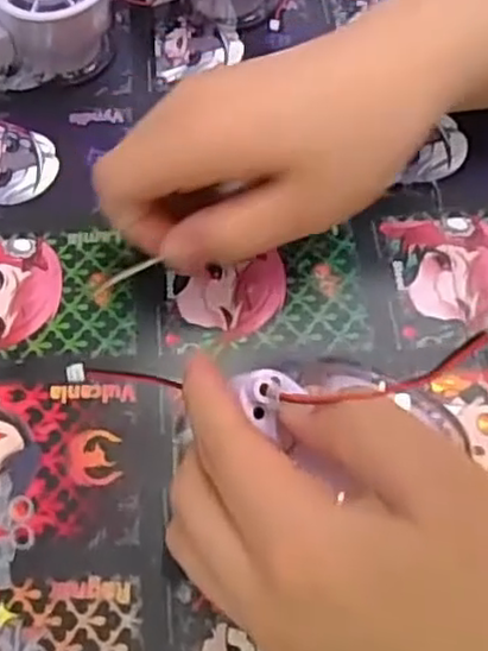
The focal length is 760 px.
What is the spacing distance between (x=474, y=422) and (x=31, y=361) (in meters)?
0.166

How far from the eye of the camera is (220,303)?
0.318m

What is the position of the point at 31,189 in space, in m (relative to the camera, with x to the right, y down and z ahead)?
(-0.096, -0.061, 0.334)

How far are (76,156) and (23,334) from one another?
9.0 centimetres

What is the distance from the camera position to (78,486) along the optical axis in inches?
11.44

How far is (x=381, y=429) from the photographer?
226mm

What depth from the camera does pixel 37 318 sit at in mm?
310

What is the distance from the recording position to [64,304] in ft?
1.031

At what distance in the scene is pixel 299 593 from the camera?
0.694 ft

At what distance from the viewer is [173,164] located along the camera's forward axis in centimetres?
25.4

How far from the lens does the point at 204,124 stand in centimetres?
24.9

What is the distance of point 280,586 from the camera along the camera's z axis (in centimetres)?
21.3

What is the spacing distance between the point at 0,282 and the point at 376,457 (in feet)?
0.562

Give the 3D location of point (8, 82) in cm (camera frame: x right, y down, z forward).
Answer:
(-11.6, -11.9, 35.4)

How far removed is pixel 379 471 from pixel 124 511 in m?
0.106

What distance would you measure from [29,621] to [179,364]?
101 millimetres

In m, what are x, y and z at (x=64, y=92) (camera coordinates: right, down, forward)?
(-0.087, -0.113, 0.354)
